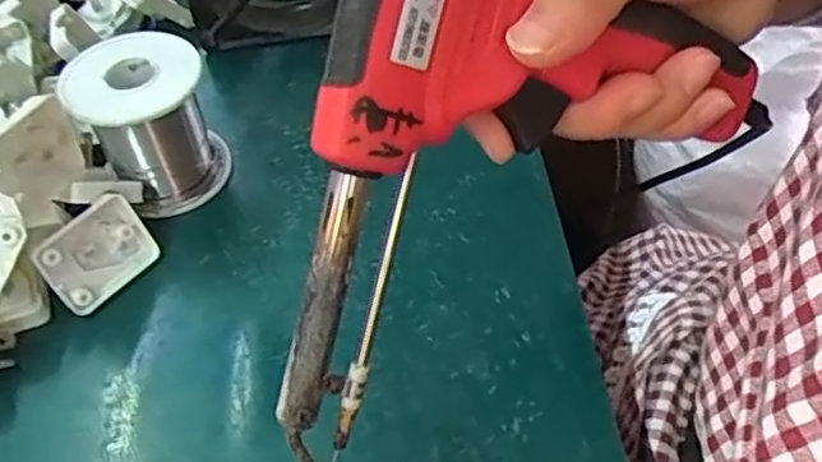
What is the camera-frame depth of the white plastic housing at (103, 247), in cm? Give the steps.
Edge pixels: (51, 288), (142, 220)
True size across the line of sight ≈ 5.2 cm
Apparent size = √((142 - 51)² + (288 - 220)²) = 114 px
Focal length ≈ 770 px
Depth = focal length · true size / apparent size = 770 · 5.2 / 114 = 35.1 cm
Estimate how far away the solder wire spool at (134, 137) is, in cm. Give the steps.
Edge pixels: (104, 39), (215, 196)
True size across the line of sight ≈ 9.6 cm
Apparent size = √((215 - 104)² + (196 - 39)²) = 192 px
Depth = focal length · true size / apparent size = 770 · 9.6 / 192 = 38.5 cm
